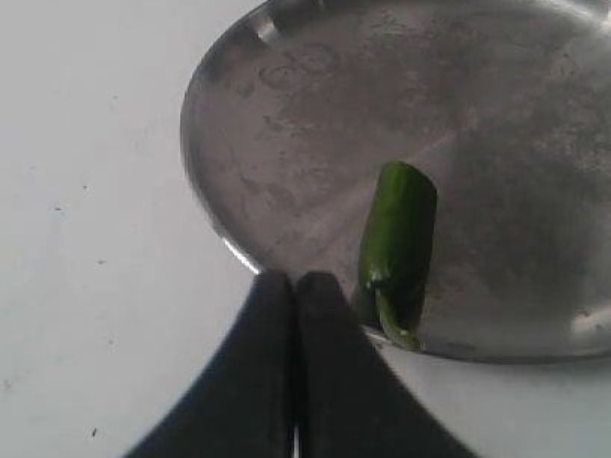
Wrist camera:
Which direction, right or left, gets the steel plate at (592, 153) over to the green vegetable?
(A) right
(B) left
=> (B)
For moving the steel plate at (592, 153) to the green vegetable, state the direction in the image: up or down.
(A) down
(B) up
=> (A)
